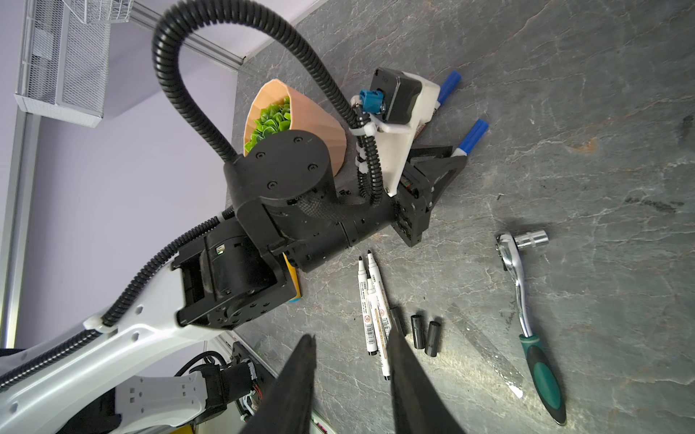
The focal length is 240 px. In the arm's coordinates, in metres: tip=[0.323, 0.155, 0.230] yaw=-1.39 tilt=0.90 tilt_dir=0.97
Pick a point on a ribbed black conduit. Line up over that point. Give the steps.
Ribbed black conduit: pixel (85, 336)
Going straight down, the gripper lands at: (488, 278)
Offset right in the image: about -0.209 m
Offset up in the image: about -0.028 m
Image right, in the arm's axes = (cos(yaw), sin(yaw)) = (cos(-1.39), sin(-1.39)) = (0.180, -0.984)
Image up, in the arm's axes = (-sin(yaw), cos(yaw)) = (0.984, 0.180)
Move = offset right * image right + offset up * image up = -0.209 * (0.180, -0.984) + (-0.028) * (0.984, 0.180) = (-0.065, 0.201) m
Target = tip + move = (0.323, 0.155) + (-0.065, 0.201) = (0.258, 0.356) m
Length of the move = sqrt((-0.065)^2 + 0.201^2) = 0.211 m
Lined up to begin with (within 0.02 m)? 0.211 >= 0.02, so no
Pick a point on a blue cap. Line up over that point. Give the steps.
Blue cap: pixel (481, 125)
Going straight down, the gripper lands at: (488, 278)
Offset right in the image: about 0.007 m (as if seen from straight overhead; perspective puts the point's pixel left of the landing spot)
Offset up in the image: about 0.151 m
Image right, in the arm's axes = (cos(yaw), sin(yaw)) = (cos(-1.39), sin(-1.39)) = (0.180, -0.984)
Image up, in the arm's axes = (-sin(yaw), cos(yaw)) = (0.984, 0.180)
Move = offset right * image right + offset up * image up = 0.007 * (0.180, -0.984) + 0.151 * (0.984, 0.180) = (0.150, 0.020) m
Target = tip + move = (0.323, 0.155) + (0.150, 0.020) = (0.473, 0.175) m
Length of the move = sqrt(0.150^2 + 0.020^2) = 0.151 m
Lined up to begin with (within 0.02 m)? 0.151 >= 0.02, so no
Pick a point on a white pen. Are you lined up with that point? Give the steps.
White pen: pixel (370, 338)
Going straight down, the gripper lands at: (488, 278)
Offset right in the image: about -0.148 m
Offset up in the image: about -0.088 m
Image right, in the arm's axes = (cos(yaw), sin(yaw)) = (cos(-1.39), sin(-1.39)) = (0.180, -0.984)
Image up, in the arm's axes = (-sin(yaw), cos(yaw)) = (0.984, 0.180)
Move = offset right * image right + offset up * image up = -0.148 * (0.180, -0.984) + (-0.088) * (0.984, 0.180) = (-0.113, 0.130) m
Target = tip + move = (0.323, 0.155) + (-0.113, 0.130) = (0.210, 0.285) m
Length of the move = sqrt((-0.113)^2 + 0.130^2) = 0.172 m
Lined up (within 0.02 m)? 0.172 >= 0.02, so no
